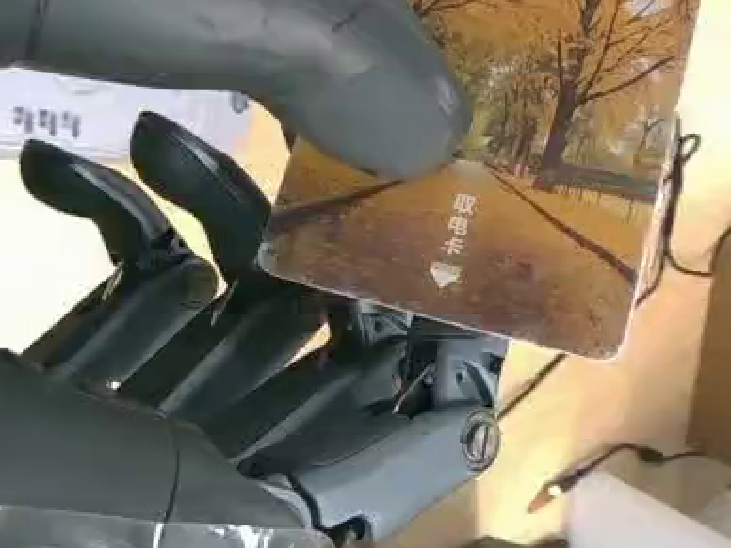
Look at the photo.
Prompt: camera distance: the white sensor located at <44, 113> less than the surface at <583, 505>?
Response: yes

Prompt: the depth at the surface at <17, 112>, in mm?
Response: ~289 mm

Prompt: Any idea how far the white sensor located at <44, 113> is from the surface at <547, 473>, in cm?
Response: ~49.3 cm

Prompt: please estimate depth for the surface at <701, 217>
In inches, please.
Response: ~26.8 in

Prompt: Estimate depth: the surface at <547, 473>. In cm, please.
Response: ~65.2 cm

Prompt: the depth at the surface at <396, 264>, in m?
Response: ~0.116 m

